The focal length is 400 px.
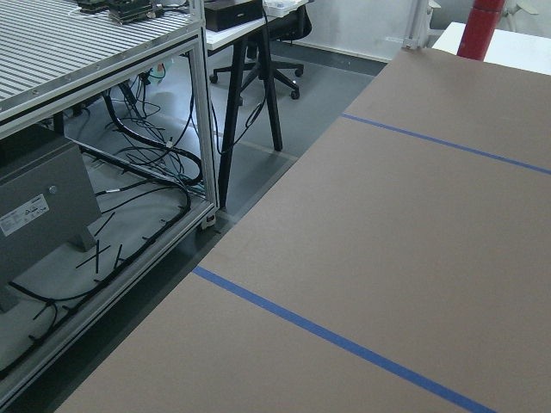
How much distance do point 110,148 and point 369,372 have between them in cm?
194.3

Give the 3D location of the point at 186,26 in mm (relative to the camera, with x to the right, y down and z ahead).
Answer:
(-250, -511, 1119)

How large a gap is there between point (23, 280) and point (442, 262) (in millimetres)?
1346

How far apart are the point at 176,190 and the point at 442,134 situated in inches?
48.85

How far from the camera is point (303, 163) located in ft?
1.875

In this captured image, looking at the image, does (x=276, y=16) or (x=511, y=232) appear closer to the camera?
(x=511, y=232)

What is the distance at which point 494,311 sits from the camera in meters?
0.393

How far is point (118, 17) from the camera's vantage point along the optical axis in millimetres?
1107

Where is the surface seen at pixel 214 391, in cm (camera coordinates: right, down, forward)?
(-5.0, 15.1, 32.9)

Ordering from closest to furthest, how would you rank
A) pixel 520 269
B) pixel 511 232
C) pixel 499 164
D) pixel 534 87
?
pixel 520 269 → pixel 511 232 → pixel 499 164 → pixel 534 87

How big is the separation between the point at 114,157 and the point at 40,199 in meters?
0.678

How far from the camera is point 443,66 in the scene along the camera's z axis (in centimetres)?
84.6

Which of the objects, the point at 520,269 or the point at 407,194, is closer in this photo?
the point at 520,269

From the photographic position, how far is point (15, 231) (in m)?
1.121

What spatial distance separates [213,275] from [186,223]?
1.131m

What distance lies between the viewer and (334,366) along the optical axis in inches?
13.66

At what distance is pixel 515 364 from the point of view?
351mm

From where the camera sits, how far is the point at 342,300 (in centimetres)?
39.9

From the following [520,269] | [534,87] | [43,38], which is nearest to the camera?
[520,269]

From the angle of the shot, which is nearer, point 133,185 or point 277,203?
point 277,203

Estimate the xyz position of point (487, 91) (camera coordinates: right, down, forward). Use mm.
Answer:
(405, -223, 762)

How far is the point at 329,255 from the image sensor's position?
17.42 inches

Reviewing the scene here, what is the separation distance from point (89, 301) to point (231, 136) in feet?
2.647
